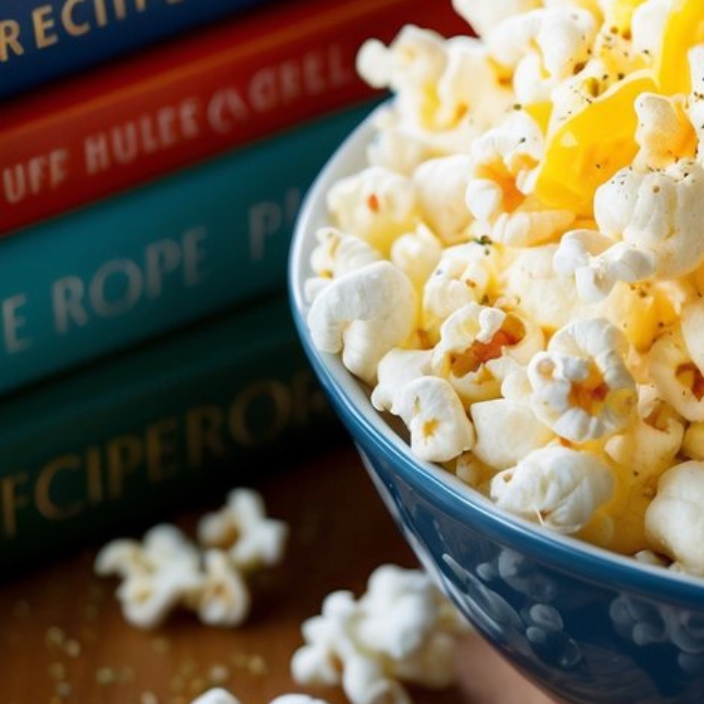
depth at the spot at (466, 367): 67.1 cm
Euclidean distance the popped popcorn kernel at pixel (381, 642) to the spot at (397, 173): 10.6 cm
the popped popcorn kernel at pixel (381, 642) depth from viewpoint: 75.2 cm
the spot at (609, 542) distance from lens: 65.5 cm
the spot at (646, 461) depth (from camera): 65.6 cm
